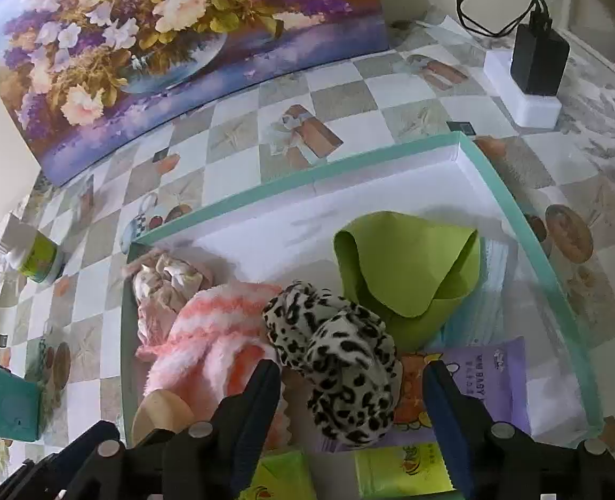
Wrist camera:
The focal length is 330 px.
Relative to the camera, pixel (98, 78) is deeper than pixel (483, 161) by 148 mm.
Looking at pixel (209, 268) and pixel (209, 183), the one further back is pixel (209, 183).
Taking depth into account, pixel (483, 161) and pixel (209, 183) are 246 mm apart.
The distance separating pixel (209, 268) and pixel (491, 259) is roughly 205 mm.
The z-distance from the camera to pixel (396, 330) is 156 mm.
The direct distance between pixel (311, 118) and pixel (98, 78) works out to 330 mm.
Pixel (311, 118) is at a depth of 318 mm.
